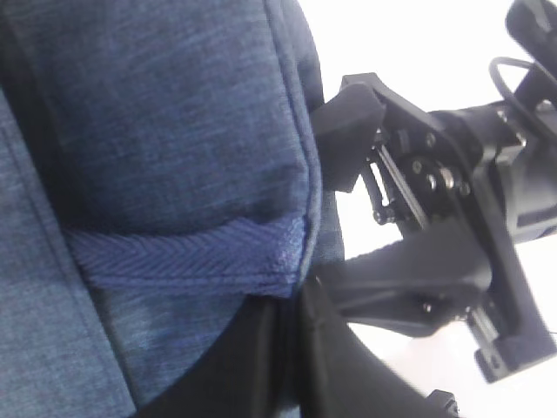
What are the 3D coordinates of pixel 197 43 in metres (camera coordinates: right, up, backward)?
(-0.020, 0.036, -0.103)

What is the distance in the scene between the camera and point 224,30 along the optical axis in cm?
10.2

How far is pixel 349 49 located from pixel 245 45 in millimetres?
374

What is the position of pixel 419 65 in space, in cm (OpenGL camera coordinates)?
(18.0, 16.5, -55.1)

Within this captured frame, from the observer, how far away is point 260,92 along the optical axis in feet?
0.342

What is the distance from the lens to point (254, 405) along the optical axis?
2.51 inches

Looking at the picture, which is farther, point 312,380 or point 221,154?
point 221,154

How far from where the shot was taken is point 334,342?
0.082 meters

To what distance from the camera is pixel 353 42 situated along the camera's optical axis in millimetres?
456

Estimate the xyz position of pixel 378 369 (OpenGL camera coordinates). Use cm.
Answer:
(1.7, -3.0, -7.5)

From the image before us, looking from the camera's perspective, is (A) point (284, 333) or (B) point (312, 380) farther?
(A) point (284, 333)

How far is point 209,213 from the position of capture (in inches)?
4.51

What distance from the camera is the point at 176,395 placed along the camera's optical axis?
6.7 cm

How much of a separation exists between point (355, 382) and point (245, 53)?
0.075 metres

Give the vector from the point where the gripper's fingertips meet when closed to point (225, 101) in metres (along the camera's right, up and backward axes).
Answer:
(-0.015, 0.055, 0.015)

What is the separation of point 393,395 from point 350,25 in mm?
442

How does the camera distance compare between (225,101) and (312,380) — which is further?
(225,101)

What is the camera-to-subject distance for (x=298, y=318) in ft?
0.314

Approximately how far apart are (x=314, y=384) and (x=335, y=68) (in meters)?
0.397

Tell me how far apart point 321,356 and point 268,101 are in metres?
0.059

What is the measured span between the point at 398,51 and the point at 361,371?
0.506m

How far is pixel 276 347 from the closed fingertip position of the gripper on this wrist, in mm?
28

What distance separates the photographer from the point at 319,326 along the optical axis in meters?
0.088
